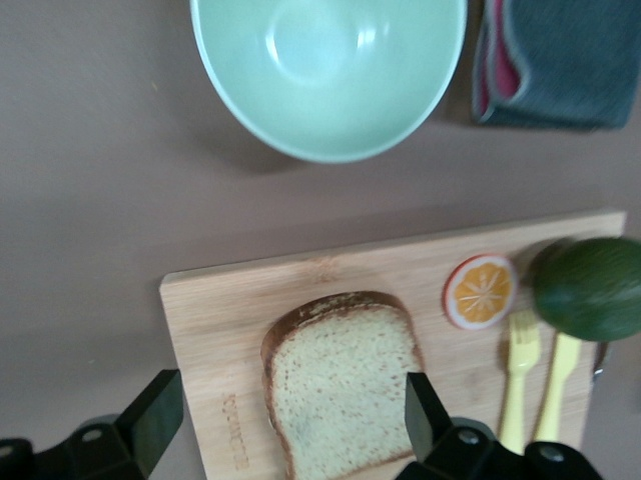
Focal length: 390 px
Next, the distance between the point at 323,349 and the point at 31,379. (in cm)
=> 18.4
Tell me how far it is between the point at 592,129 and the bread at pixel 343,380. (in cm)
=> 24.6
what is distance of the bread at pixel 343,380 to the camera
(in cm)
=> 26.1
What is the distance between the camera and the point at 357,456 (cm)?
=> 28.7
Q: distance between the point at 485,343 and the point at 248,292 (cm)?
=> 18.4
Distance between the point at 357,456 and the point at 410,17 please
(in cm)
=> 28.9
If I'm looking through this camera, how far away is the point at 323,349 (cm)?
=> 24.8
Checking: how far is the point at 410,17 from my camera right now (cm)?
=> 19.3
